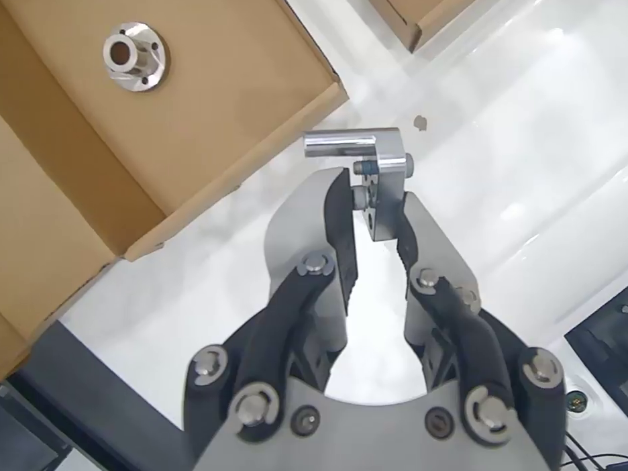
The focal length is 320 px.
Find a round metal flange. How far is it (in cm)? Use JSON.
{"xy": [134, 52], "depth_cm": 24.3}
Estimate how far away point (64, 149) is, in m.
0.240
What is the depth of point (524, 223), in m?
0.301
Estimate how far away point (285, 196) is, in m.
0.288
